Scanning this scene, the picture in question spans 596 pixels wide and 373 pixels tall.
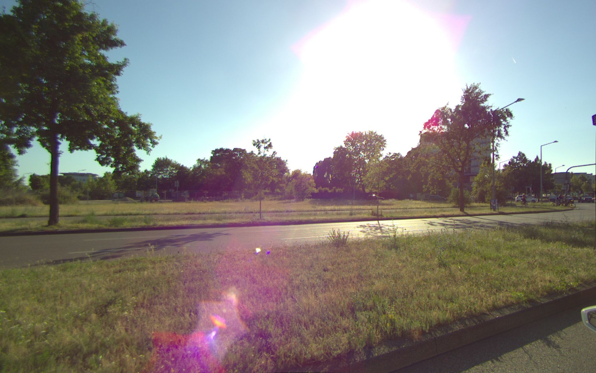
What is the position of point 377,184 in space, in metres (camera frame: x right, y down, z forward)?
(6.00, -0.33, 23.73)

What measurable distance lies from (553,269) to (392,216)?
16682 mm

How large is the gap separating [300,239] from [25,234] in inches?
432

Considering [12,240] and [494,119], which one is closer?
[12,240]

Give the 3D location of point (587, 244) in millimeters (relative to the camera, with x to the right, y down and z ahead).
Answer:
(6829, 1263, 7260)

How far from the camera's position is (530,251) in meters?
6.64

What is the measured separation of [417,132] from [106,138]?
2375 cm

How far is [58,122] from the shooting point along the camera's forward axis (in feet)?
48.4

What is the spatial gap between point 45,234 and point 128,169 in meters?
4.29

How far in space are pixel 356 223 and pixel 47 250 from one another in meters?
13.4

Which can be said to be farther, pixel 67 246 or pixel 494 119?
pixel 494 119

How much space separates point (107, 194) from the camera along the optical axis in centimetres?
7918

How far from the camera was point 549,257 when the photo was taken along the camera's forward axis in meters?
6.00

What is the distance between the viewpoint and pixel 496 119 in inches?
1046

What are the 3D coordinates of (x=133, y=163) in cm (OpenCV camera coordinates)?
(-840, -123, 1544)

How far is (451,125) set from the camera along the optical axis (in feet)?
87.9

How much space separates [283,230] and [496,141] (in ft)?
77.0

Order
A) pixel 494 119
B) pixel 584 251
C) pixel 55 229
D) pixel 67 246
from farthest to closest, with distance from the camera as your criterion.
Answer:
pixel 494 119, pixel 55 229, pixel 67 246, pixel 584 251

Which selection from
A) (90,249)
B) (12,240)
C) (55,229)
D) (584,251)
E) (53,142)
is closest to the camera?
(584,251)

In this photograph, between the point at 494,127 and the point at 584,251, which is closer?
the point at 584,251

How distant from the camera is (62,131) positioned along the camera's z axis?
13162mm

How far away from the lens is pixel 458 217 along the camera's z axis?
20.7m

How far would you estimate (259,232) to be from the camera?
41.9ft
